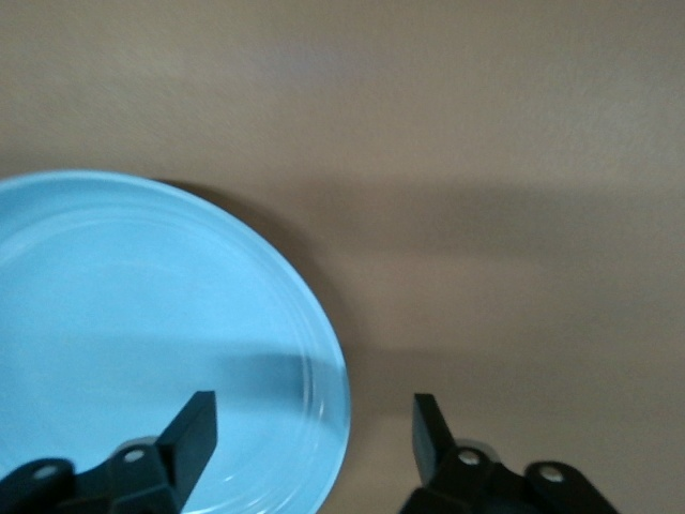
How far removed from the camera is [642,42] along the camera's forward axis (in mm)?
163

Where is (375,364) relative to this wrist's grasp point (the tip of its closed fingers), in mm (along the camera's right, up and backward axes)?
(25, 10, -30)

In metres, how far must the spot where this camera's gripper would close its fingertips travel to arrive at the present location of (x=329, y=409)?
0.02

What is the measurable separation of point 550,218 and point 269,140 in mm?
125

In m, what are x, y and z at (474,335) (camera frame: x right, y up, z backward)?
(0.060, -0.036, -0.191)

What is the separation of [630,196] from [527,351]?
82mm

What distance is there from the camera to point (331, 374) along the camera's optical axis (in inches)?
7.03

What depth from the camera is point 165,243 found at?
171 millimetres

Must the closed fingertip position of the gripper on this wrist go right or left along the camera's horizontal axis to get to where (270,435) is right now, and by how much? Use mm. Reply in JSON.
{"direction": "left", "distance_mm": 25}

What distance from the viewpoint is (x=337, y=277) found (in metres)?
0.18

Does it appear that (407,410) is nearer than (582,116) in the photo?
No

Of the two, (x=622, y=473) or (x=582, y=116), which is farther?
(x=622, y=473)

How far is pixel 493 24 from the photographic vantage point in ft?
0.53

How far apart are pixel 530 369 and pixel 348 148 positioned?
134mm

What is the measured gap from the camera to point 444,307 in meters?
0.19

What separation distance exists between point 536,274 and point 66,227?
7.90 inches

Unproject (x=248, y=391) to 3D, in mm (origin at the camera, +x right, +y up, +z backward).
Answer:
(-44, -61, -190)

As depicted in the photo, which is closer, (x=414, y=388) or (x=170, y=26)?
(x=170, y=26)

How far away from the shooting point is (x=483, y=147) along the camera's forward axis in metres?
0.17

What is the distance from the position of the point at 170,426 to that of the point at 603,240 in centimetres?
18.6

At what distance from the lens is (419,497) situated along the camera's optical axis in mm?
88

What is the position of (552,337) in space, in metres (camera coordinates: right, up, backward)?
(0.097, -0.037, -0.192)

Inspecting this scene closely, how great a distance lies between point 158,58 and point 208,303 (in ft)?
0.33

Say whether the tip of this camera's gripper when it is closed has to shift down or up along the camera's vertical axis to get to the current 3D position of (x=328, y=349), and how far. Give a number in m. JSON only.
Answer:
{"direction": "up", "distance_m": 0.021}

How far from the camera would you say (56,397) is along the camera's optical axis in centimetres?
19.0
